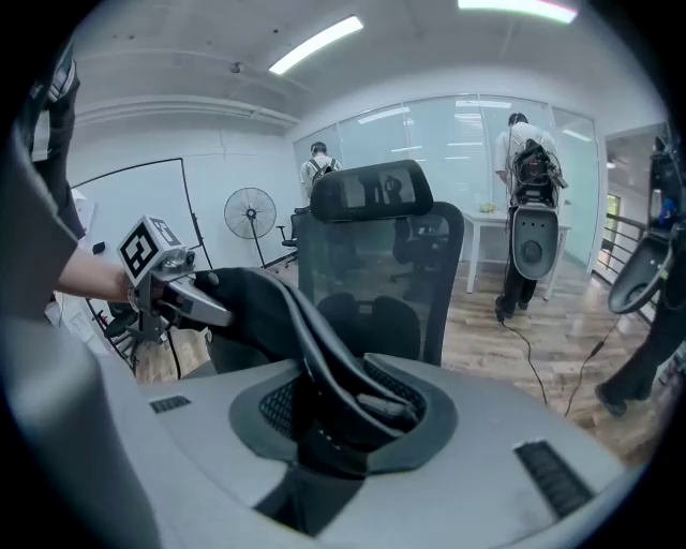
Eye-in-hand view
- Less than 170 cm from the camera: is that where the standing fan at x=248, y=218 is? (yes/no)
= No
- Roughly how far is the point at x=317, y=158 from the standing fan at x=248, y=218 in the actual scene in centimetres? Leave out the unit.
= 151
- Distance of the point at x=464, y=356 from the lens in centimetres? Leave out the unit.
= 78
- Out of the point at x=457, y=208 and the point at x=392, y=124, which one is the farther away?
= point at x=392, y=124
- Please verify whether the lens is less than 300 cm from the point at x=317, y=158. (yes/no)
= Yes
